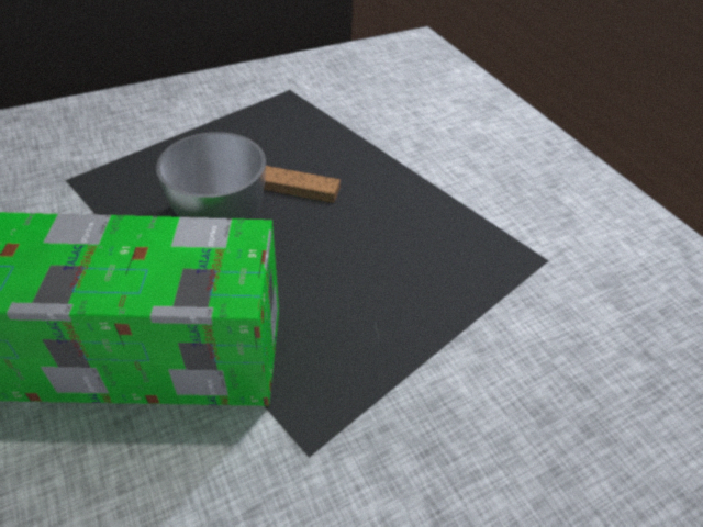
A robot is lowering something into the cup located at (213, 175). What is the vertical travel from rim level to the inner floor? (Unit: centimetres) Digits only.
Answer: 6.1
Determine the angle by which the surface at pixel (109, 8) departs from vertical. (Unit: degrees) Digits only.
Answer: 0
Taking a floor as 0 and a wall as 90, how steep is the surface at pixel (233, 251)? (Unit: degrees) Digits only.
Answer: 0
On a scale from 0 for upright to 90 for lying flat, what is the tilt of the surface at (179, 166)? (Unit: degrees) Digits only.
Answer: 9
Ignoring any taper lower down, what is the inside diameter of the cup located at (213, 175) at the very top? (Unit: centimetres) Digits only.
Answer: 8.2
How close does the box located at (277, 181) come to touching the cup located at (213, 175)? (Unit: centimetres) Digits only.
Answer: 2.3
